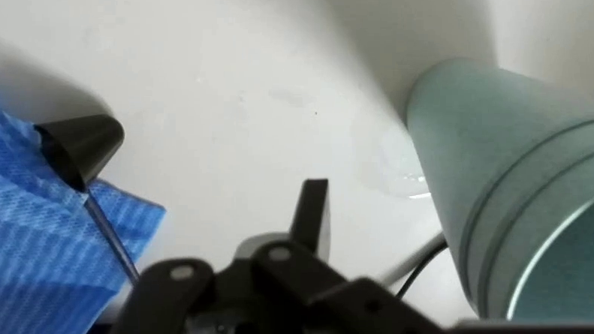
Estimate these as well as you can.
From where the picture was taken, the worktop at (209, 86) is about 0.269 meters away.
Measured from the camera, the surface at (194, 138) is 0.280 meters away.
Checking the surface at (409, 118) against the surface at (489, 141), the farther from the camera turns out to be the surface at (409, 118).
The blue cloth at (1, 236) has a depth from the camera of 0.276 meters.
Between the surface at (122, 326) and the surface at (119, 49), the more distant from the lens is the surface at (119, 49).
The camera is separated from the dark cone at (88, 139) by 0.257 meters.
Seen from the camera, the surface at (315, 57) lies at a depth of 0.266 meters.
